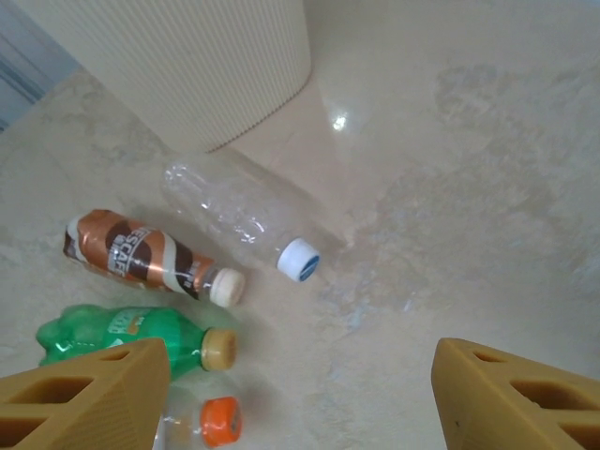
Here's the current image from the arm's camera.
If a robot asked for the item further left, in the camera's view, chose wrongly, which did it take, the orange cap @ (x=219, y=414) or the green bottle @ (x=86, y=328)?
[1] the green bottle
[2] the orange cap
[2] the orange cap
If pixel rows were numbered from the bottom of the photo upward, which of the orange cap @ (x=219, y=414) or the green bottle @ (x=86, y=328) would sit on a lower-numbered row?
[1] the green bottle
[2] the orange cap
[2] the orange cap
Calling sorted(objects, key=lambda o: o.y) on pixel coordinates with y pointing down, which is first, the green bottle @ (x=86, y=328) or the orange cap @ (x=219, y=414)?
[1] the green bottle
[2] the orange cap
[1] the green bottle
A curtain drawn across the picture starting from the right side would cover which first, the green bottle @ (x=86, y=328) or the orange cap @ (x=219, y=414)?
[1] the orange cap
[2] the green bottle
[1] the orange cap
